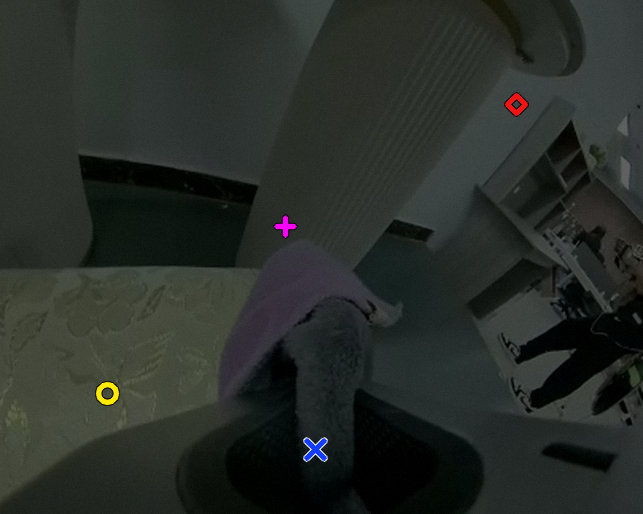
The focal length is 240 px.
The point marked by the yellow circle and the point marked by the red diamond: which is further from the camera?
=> point marked by the red diamond
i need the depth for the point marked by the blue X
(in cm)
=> 7.3
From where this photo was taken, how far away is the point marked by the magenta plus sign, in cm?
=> 43.4
